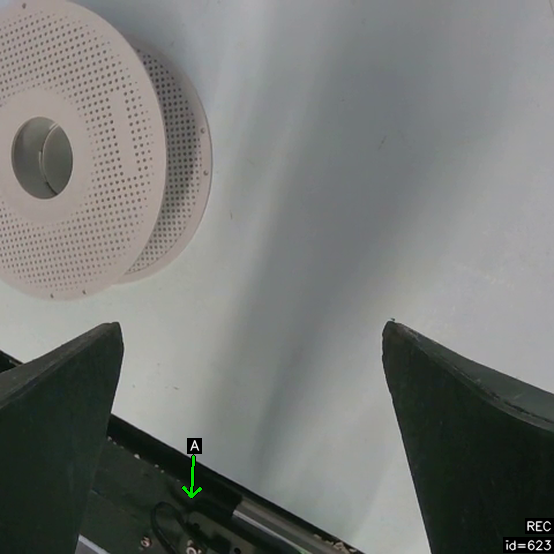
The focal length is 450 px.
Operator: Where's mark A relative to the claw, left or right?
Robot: Left.
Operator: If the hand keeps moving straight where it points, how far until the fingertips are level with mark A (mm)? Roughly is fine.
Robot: About 19 millimetres.
